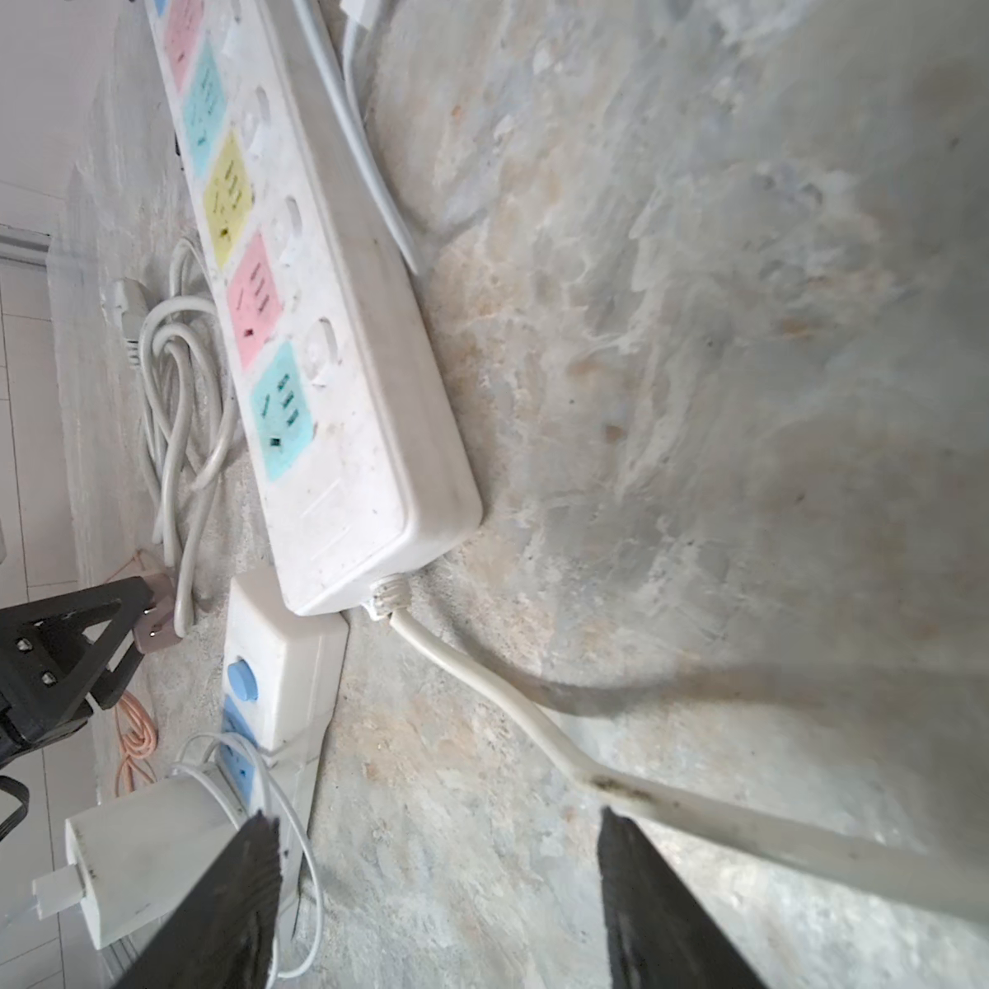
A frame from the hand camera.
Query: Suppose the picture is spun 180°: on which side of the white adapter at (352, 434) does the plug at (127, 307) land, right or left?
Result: right
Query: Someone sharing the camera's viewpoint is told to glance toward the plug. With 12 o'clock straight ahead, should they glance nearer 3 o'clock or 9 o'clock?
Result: 9 o'clock
